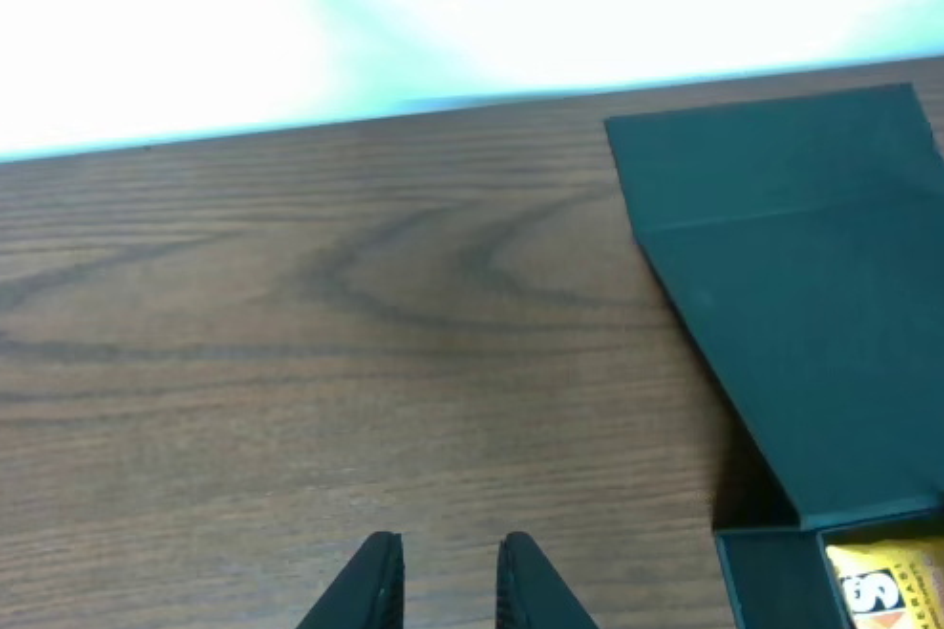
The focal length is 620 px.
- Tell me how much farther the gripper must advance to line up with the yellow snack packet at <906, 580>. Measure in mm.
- 108 mm.
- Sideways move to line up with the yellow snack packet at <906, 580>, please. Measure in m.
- 0.184 m right.
